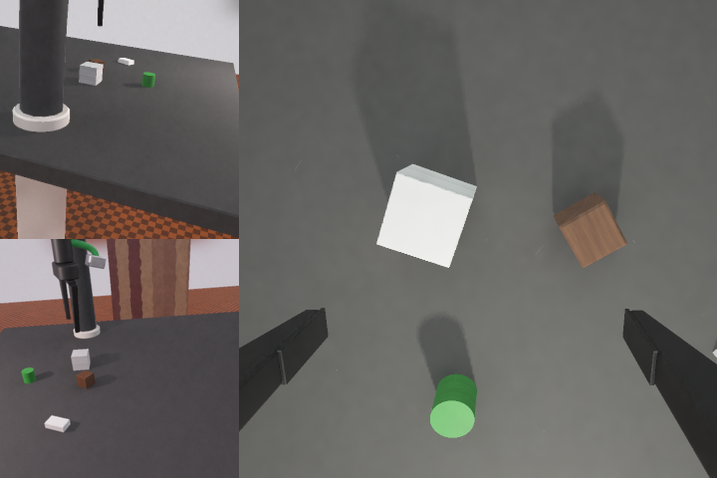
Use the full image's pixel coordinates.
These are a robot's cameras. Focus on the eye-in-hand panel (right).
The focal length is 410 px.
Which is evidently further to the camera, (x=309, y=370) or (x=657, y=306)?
(x=309, y=370)

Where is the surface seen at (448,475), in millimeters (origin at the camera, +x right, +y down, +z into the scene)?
(-22, 184, 321)

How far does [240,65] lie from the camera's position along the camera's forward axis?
24.4 cm

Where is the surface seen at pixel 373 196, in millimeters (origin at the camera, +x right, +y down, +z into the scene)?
(-65, -27, 262)

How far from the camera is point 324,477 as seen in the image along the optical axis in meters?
0.33

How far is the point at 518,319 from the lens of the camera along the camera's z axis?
0.920 feet

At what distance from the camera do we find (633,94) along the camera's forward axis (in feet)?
0.77

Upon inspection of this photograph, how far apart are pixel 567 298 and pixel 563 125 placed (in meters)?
0.11

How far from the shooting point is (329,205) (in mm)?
265

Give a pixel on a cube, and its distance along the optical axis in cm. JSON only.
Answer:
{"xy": [590, 229], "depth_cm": 22.9}

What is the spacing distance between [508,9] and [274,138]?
0.16 metres

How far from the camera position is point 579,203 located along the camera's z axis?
0.25m

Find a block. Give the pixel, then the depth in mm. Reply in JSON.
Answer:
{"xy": [425, 214], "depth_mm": 220}

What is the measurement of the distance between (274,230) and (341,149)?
0.230ft

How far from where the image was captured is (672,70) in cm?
23.0

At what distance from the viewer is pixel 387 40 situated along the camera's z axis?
23.5 centimetres

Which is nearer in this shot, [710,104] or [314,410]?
[710,104]

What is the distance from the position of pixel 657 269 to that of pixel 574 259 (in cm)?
5.5

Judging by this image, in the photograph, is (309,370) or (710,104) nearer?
(710,104)

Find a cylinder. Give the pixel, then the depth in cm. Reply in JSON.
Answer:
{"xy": [454, 407], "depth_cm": 26.8}
